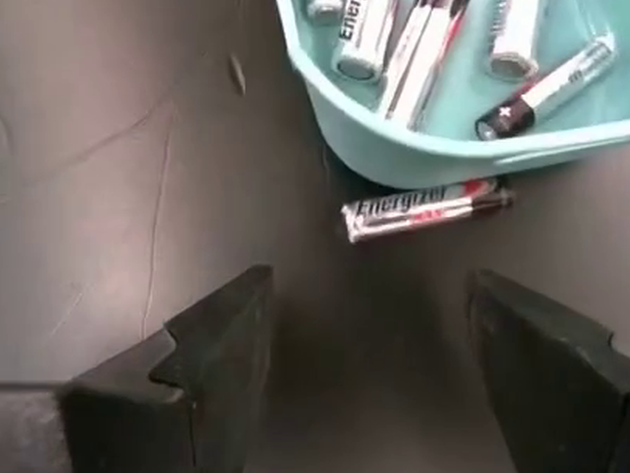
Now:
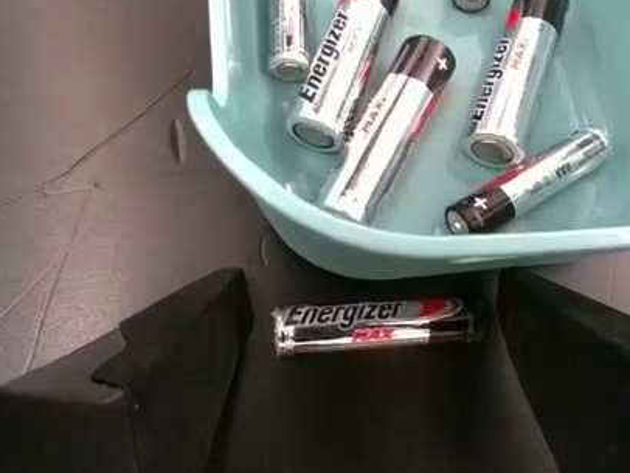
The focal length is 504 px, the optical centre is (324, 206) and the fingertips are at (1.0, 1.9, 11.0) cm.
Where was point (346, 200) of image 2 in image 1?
[391, 120]
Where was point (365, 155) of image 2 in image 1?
[402, 81]
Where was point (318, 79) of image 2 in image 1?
[353, 20]
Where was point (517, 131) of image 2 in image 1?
[530, 47]
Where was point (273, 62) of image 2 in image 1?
[311, 9]
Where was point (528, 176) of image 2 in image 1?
[544, 84]
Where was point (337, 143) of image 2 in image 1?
[376, 74]
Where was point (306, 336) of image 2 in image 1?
[374, 222]
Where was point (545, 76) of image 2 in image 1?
out of view
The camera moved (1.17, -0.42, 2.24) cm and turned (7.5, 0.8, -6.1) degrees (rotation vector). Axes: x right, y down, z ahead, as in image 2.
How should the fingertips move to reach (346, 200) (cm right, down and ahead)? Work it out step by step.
Match in image 1: (391, 120)
Lens distortion: small
Corrected for the turn = (391, 120) rotated by (-7.5, -0.8, 6.1) degrees = (388, 194)
Disparity in x = 388 − 346 = 42 px
Pixels from centre = 388 − 324 = 64 px
Depth = (focal length × move right − pixels from centre × move ahead) ÷ disparity = (504 × 1.17 − 64 × 2.24) ÷ 42 = (589.68 − 143.36) ÷ 42 = 446.32 ÷ 42 = 10.6 cm
Right of the camera = (x − centre x) × depth ÷ focal length = (346 − 324) × 10.6 ÷ 504 = 0.5 cm
Down from the camera = (y − centre y) × depth ÷ focal length = (200 − 206) × 10.6 ÷ 504 = -0.1 cm
From the fingertips = (right, down, depth) − fingertips = (0.5, -0.1, 10.6) − (1.0, 1.9, 11.0) = (-0.5, -2.0, -0.4) cm
Would closing now pinch that exact spot? no
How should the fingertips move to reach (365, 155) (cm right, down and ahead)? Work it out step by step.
Match in image 1: (402, 81)
Lens distortion: small
Corrected for the turn = (402, 81) rotated by (-7.5, -0.8, 6.1) degrees = (402, 158)
Disparity in x = 402 − 365 = 37 px
Pixels from centre = 402 − 324 = 78 px
Depth = (focal length × move right − pixels from centre × move ahead) ÷ disparity = (504 × 1.17 − 78 × 2.24) ÷ 37 = (589.68 − 174.72) ÷ 37 = 414.96 ÷ 37 = 11.2 cm
Right of the camera = (x − centre x) × depth ÷ focal length = (365 − 324) × 11.2 ÷ 504 = 0.9 cm
Down from the camera = (y − centre y) × depth ÷ focal length = (155 − 206) × 11.2 ÷ 504 = -1.1 cm
From the fingertips = (right, down, depth) − fingertips = (0.9, -1.1, 11.2) − (1.0, 1.9, 11.0) = (-0.1, -3.0, 0.2) cm
Would closing now pinch that exact spot? no
